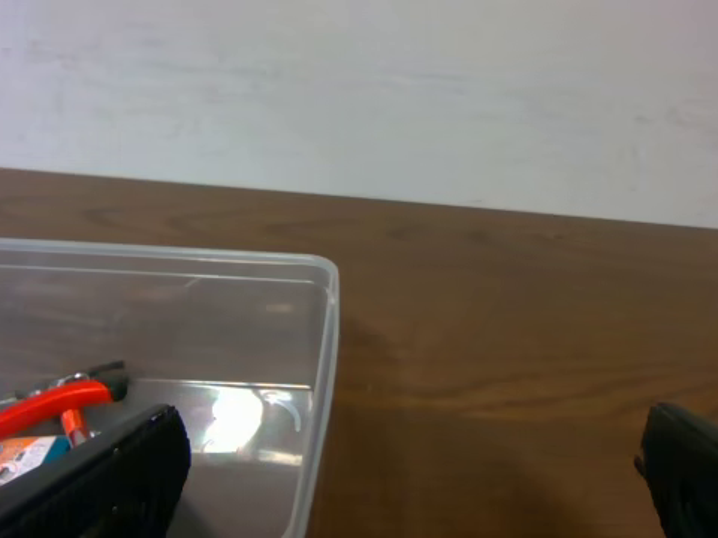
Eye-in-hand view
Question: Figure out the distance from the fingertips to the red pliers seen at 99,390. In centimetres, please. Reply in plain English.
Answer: The Euclidean distance from the gripper fingertips to the red pliers seen at 99,390 is 24 cm.

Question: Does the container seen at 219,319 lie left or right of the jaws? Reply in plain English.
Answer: The lateral correction needed for the container seen at 219,319 is to the left.

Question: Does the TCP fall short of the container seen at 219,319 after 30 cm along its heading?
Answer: No.

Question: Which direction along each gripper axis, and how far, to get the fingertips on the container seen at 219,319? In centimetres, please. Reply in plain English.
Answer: Using the gripper's own axes, the move from the fingertips to the container seen at 219,319 is 12 cm to the left, 8 cm down and 19 cm forward.

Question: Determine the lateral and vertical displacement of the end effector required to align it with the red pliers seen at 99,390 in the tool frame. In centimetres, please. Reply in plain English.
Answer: To center the red pliers seen at 99,390 on the tool axis, the gripper moves 17 cm to the left and 10 cm down.

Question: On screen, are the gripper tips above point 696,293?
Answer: No.

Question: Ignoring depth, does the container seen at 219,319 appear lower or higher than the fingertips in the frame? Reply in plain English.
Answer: In the frame, the container seen at 219,319 appears higher than the fingertips.

